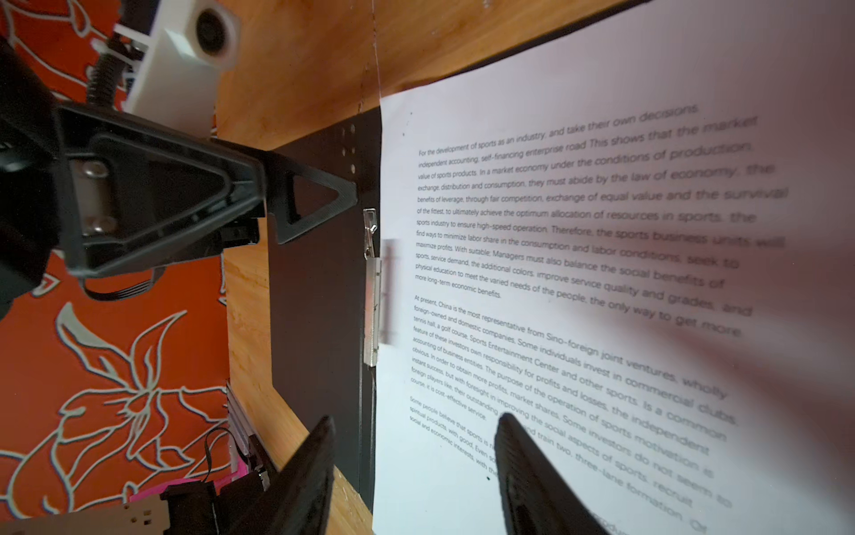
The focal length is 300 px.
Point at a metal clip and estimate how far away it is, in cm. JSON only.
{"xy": [369, 214], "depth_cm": 23.2}
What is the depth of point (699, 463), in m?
0.103
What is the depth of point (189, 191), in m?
0.148
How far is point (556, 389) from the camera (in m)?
0.136
